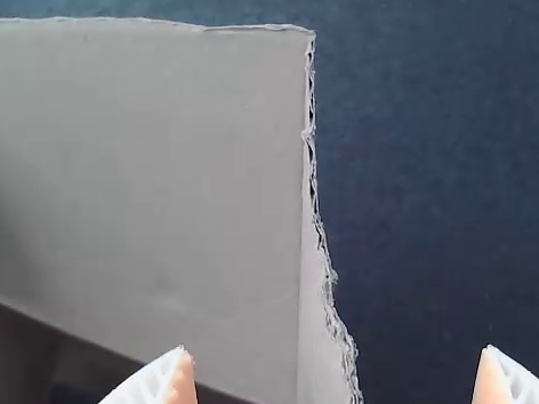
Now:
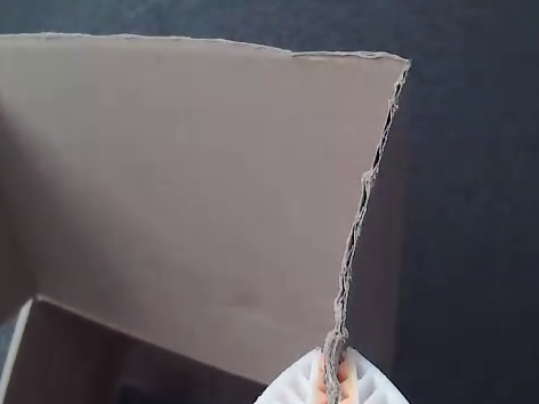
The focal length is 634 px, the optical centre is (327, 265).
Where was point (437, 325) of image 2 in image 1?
[365, 328]
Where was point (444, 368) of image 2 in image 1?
[372, 370]
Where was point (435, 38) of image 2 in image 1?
[373, 44]
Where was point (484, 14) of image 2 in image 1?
[424, 20]
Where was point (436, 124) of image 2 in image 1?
[369, 129]
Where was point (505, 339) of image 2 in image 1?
[434, 342]
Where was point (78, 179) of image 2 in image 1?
[8, 167]
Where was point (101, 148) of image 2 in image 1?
[28, 135]
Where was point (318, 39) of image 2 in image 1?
hidden
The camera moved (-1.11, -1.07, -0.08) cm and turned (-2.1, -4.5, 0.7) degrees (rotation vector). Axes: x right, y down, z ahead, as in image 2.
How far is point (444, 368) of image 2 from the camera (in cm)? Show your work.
In image 1: (372, 370)
Lens distortion: small
Without the rotation = (372, 370) rotated by (2.1, 4.5, -0.7) degrees = (423, 346)
Disparity in y = 346 - 368 = -22 px
Pixels from centre = 346 - 265 = 81 px
Depth = (focal length × move down - pixels from centre × move ahead) / disparity = (634 × (-1.07) - 81 × (-0.08)) / (-22) = (-678.38 - (-6.48)) / (-22) = -671.9 / (-22) = 30.5 cm
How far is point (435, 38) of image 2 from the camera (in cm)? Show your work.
In image 1: (373, 44)
Lens distortion: too large to triangulate
Estimated depth ≈ 35.2 cm
